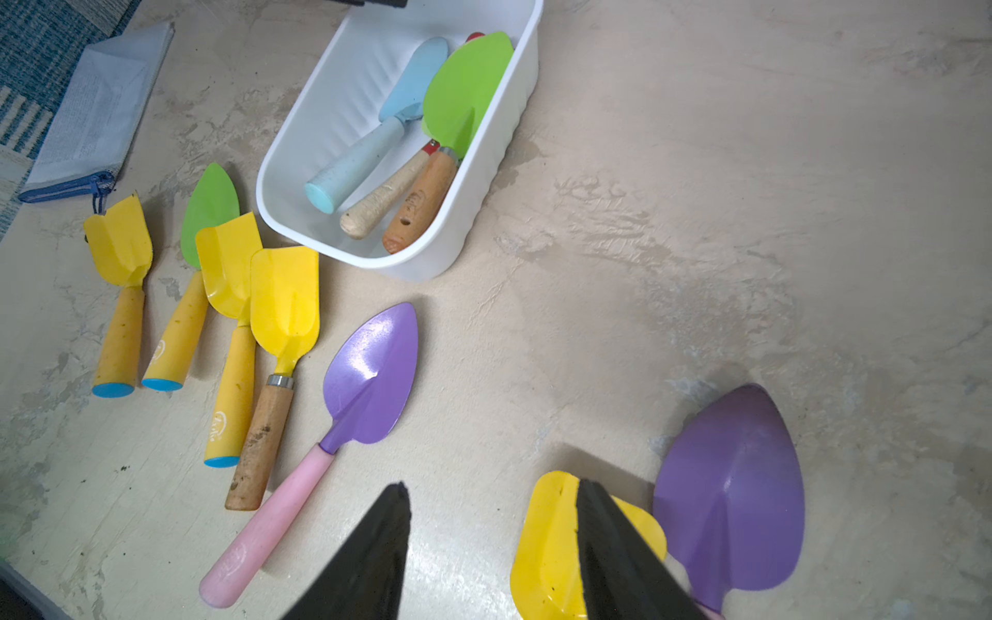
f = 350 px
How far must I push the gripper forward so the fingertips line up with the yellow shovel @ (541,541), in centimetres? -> 6.7
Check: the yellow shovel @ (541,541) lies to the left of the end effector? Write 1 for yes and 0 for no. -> 0
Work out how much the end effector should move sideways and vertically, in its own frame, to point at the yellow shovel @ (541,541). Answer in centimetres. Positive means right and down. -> 3.0, 12.4
